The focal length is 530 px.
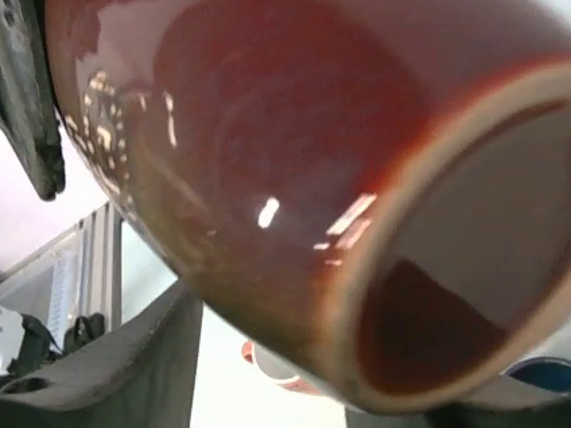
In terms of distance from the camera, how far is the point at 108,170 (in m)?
0.07

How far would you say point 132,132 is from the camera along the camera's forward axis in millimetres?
61

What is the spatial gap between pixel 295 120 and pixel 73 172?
2.706ft

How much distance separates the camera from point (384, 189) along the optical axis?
0.04 metres

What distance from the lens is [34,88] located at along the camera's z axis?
0.302 ft

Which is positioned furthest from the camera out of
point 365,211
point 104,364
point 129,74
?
point 104,364

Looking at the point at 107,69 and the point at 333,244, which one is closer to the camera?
the point at 333,244

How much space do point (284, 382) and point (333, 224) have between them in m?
0.38

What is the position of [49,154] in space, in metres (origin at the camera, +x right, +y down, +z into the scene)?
(-0.043, -0.011, 0.095)

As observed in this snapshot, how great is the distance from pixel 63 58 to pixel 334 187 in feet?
0.19

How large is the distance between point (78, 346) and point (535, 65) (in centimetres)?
71.6

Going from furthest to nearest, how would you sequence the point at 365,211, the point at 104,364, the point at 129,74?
the point at 104,364 > the point at 129,74 > the point at 365,211

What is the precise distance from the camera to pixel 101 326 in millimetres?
689

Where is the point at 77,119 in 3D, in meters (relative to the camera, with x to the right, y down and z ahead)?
(-0.031, -0.014, 0.078)

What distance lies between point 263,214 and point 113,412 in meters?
0.04

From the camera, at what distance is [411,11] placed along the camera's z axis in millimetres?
47

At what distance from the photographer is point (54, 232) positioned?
87.9cm

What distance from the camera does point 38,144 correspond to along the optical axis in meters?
0.10

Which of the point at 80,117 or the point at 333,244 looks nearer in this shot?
the point at 333,244

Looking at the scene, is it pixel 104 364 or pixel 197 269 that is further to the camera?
pixel 104 364

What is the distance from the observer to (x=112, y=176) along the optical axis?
6.8 centimetres

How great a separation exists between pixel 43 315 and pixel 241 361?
1.327 feet

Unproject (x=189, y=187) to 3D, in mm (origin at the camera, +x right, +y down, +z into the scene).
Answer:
(-10, -3, 53)
